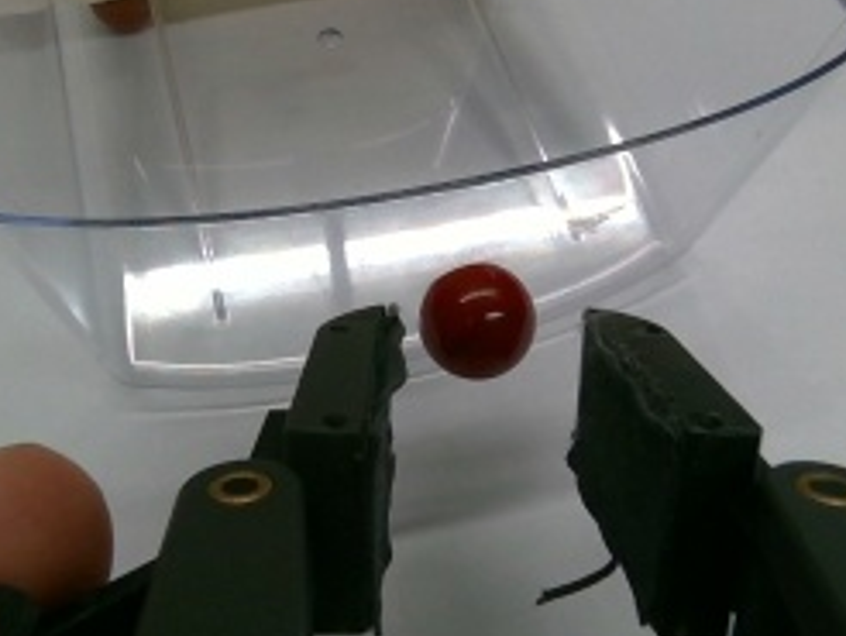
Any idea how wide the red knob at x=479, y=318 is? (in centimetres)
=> about 1.6 cm
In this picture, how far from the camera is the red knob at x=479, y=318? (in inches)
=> about 4.0 in
